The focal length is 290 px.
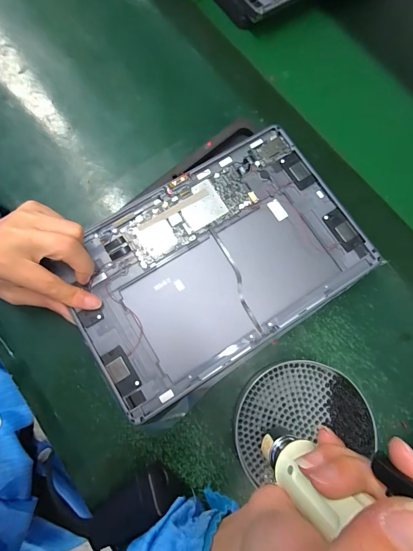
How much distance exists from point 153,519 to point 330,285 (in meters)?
0.220

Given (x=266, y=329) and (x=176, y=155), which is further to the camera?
(x=176, y=155)

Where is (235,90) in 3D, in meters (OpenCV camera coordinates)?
(0.033, -0.211, 0.334)

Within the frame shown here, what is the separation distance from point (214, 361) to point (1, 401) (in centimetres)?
23.9

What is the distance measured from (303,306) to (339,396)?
8.5 centimetres

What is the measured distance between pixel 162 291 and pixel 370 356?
0.202m

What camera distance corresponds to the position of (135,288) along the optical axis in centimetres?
26.0

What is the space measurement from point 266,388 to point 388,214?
0.215 m

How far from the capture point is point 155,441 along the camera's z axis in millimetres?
256

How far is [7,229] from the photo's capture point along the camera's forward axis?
0.216 metres

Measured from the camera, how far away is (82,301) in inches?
9.62

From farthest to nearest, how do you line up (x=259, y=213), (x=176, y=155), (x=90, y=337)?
(x=176, y=155) > (x=259, y=213) > (x=90, y=337)

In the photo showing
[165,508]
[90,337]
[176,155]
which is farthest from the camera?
[176,155]

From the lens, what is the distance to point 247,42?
0.356 meters

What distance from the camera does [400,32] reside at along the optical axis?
1.242ft

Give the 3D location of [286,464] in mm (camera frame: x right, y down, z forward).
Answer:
(50, 118, 184)

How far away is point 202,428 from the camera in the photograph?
0.843 feet

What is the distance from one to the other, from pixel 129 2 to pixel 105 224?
303 mm

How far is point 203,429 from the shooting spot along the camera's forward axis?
0.841 ft

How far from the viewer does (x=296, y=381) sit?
0.261m

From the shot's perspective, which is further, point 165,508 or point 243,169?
point 243,169

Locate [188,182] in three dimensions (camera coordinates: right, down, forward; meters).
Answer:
(-0.017, -0.088, 0.279)

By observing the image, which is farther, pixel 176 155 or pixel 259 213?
pixel 176 155
